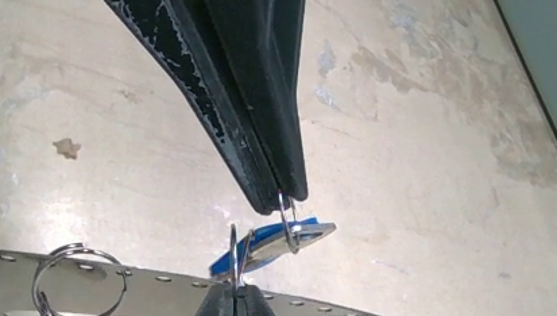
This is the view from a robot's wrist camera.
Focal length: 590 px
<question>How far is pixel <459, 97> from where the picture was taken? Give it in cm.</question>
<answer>That's 53.7cm.</answer>
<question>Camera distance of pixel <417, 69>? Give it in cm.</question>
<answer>The camera is 53.6cm from pixel <417, 69>.</answer>
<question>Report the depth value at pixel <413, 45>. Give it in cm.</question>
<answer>Roughly 55.2cm from the viewpoint.</answer>
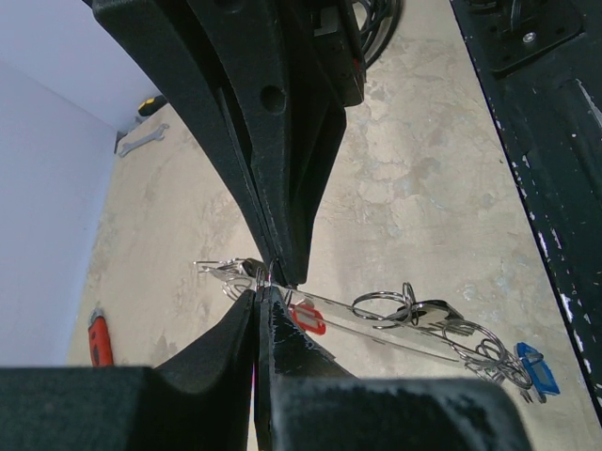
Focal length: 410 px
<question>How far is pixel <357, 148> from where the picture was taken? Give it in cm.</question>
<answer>That's 43.6cm.</answer>
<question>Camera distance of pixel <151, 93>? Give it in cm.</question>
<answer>The camera is 85.9cm from pixel <151, 93>.</answer>
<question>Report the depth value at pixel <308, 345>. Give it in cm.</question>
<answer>Roughly 10.0cm from the viewpoint.</answer>
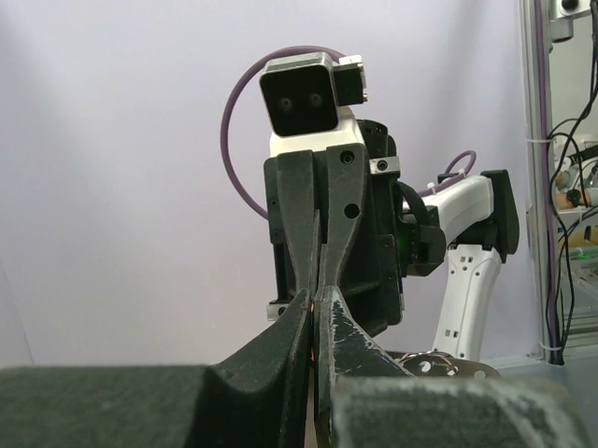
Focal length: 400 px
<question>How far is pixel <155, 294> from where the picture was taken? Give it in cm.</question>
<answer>That's 82.4cm.</answer>
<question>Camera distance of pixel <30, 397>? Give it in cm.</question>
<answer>The camera is 3.5cm from pixel <30, 397>.</answer>
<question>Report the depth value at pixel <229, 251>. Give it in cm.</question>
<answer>Roughly 78.7cm from the viewpoint.</answer>
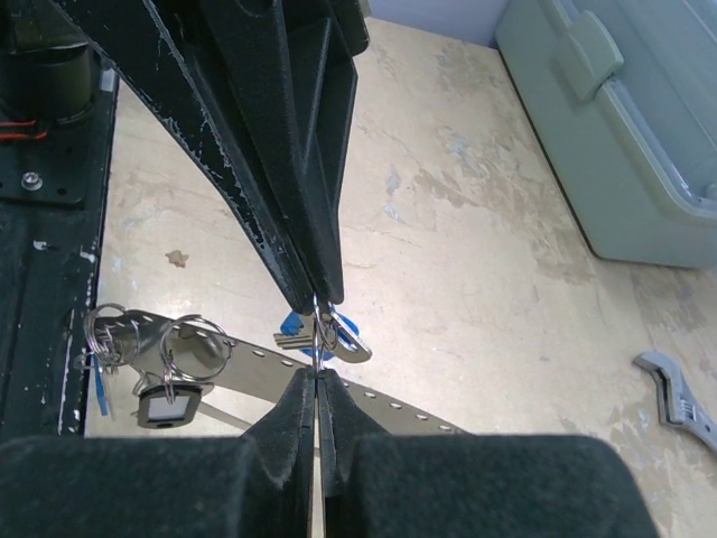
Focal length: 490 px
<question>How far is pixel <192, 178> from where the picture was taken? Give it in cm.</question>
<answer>That's 39.9cm.</answer>
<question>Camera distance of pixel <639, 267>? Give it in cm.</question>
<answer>The camera is 57.6cm from pixel <639, 267>.</answer>
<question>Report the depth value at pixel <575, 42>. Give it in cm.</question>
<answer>Roughly 55.9cm from the viewpoint.</answer>
